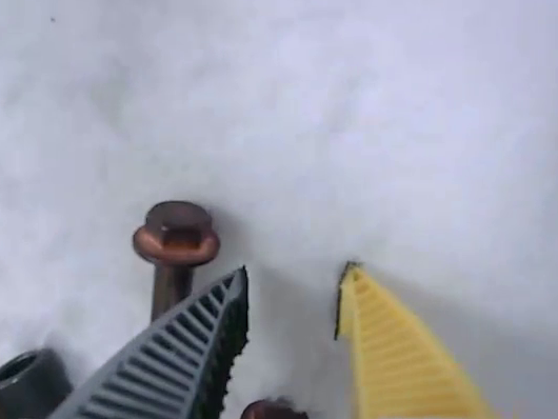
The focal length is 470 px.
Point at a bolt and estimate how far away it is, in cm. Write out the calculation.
Pixel: (177, 238)
Edges: (151, 262), (219, 246)
Size in pixels = sqrt((219 - 151)^2 + (262 - 246)^2) = 70 px
Actual size ≈ 1.8 cm
Distance = focal length * actual size / size in pixels = 470 * 1.8 / 70 = 12.1 cm
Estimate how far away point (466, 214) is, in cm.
11.8
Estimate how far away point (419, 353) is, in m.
0.096
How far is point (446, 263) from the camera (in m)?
0.123
